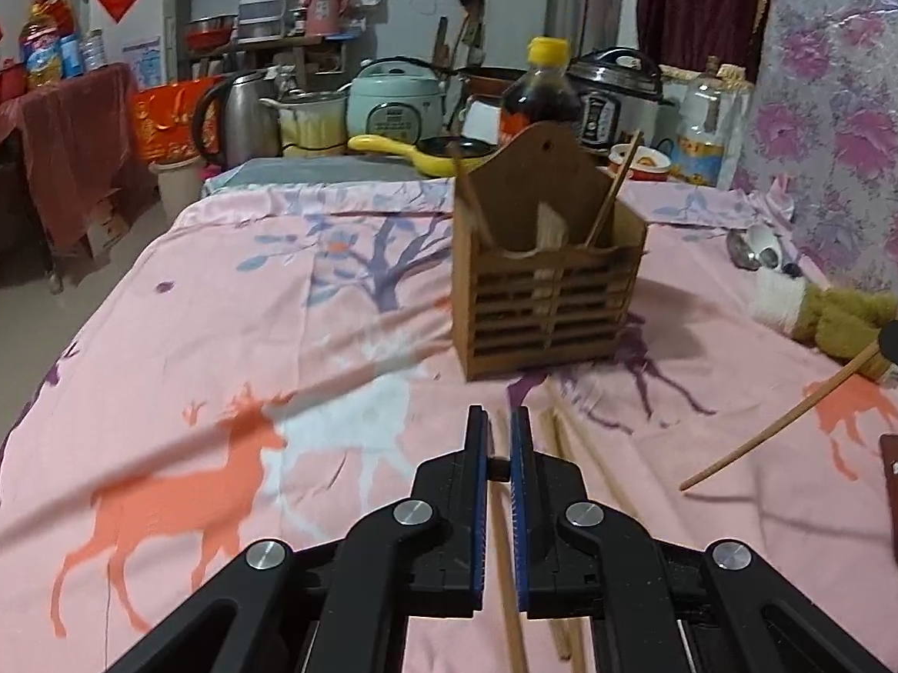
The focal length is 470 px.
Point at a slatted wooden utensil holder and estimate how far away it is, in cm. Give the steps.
Location: (528, 308)
Opposite edges: (549, 123), (549, 364)
Apparent size = 364 - 123 = 241 px
Physical size ≈ 20.3 cm
Distance from the camera = focal length × physical size / apparent size = 470 × 20.3 / 241 = 39.6 cm
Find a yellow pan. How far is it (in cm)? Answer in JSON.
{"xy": [429, 158], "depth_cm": 80.0}
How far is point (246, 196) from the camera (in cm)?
63.7
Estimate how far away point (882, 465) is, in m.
0.31
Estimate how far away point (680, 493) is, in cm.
30.3
